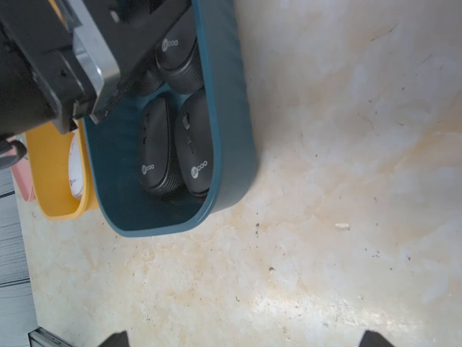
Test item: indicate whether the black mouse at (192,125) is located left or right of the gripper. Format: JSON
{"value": "left"}
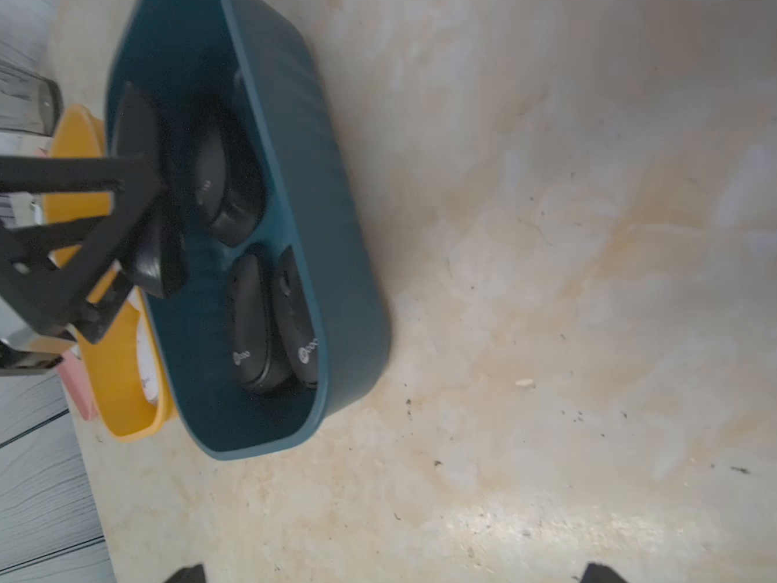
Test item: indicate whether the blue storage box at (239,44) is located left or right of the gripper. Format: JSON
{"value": "left"}
